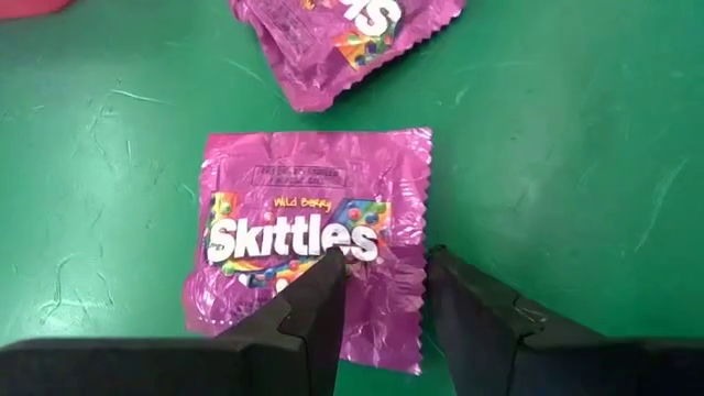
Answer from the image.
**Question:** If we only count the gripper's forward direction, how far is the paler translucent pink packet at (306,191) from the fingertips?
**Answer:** 13 millimetres.

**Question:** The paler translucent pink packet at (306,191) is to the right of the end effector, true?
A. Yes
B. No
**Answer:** B.

